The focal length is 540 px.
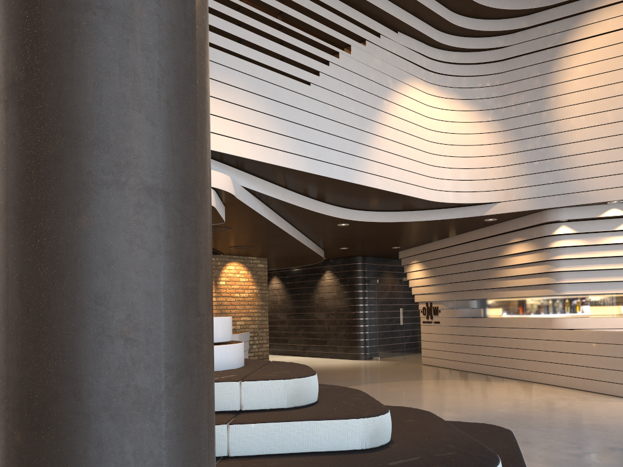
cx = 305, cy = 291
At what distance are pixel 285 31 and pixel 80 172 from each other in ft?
19.8

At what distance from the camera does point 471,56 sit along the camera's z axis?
8247mm

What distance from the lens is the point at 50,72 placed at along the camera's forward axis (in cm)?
83

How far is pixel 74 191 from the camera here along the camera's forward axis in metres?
0.83

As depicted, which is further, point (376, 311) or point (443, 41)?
point (376, 311)

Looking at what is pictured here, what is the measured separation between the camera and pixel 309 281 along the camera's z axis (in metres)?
15.1

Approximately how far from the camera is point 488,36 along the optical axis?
26.8 feet

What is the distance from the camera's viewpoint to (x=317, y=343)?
14.9m

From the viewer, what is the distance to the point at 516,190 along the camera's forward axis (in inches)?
317

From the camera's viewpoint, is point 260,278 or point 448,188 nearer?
point 448,188

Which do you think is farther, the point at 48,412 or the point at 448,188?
the point at 448,188

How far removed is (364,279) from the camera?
45.7 ft

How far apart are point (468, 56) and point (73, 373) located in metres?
8.79

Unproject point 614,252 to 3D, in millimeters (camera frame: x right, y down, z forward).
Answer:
(4551, -581, 7888)

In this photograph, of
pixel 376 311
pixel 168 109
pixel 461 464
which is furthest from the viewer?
pixel 376 311

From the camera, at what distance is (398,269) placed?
13350 mm

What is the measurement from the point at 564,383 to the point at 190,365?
28.5 feet

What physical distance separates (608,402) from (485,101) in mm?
4702

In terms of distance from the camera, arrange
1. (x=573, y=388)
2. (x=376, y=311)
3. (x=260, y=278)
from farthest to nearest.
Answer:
(x=376, y=311) → (x=260, y=278) → (x=573, y=388)

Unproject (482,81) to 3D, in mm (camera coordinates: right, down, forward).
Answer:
(2726, -3243, 8267)

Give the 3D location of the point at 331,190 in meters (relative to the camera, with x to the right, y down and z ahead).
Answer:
(0.36, -1.35, 7.16)

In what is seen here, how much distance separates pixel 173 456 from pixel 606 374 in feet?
26.7

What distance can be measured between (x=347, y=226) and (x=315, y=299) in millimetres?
6012
